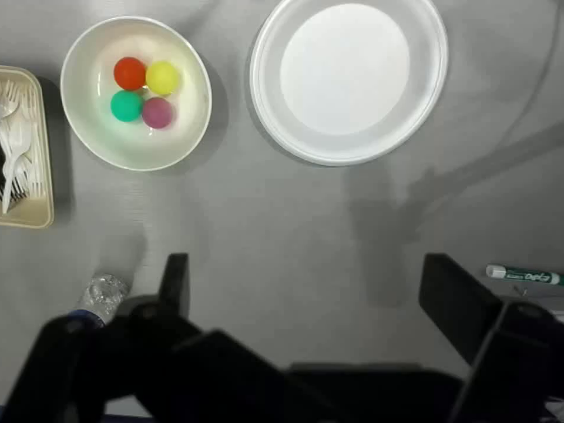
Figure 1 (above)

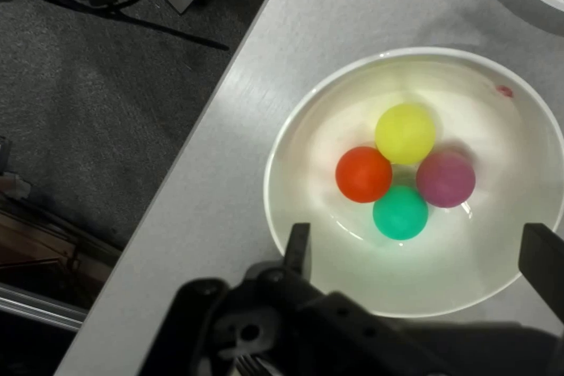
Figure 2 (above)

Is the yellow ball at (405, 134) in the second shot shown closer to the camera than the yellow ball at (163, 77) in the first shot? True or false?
True.
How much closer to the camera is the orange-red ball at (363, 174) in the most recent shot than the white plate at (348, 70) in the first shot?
11 inches.
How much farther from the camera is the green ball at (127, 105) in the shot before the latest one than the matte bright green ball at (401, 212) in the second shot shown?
10 inches.
